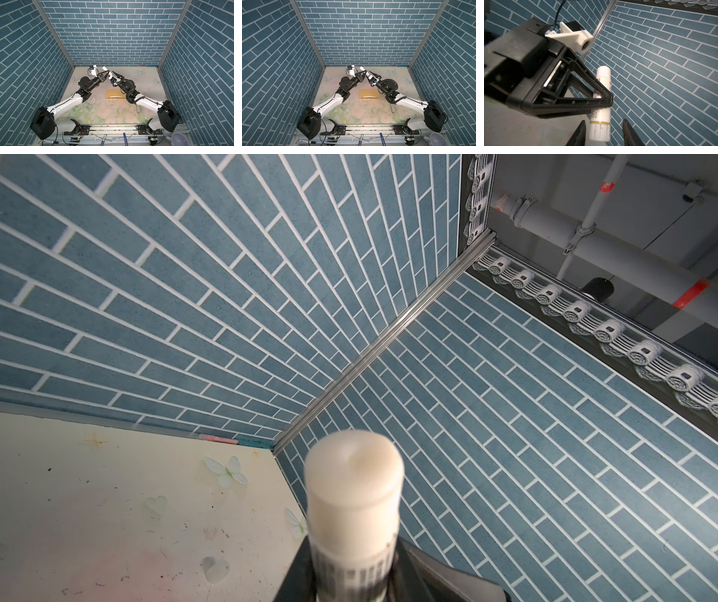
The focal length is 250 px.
1. Which object has the greater depth, the spot at column 455, row 243 or the white glue stick located at column 354, row 494?
spot at column 455, row 243
2. Could you figure out which of the spot at column 260, row 299 and the spot at column 57, row 517 is farther away?
spot at column 260, row 299
3. Is the spot at column 272, row 479 in front of the spot at column 215, row 266, as seen from the camera? Yes or no?
No.
4. depth check: the spot at column 264, row 321 vs the spot at column 345, row 379, which is farther
spot at column 345, row 379
5. Next, the distance between the white glue stick located at column 354, row 494 and the spot at column 345, row 379. Use cm. Just the number.
78.1
6. The spot at column 260, row 299 is how far from the spot at column 272, row 479? Use cm. Just the number.
47.0
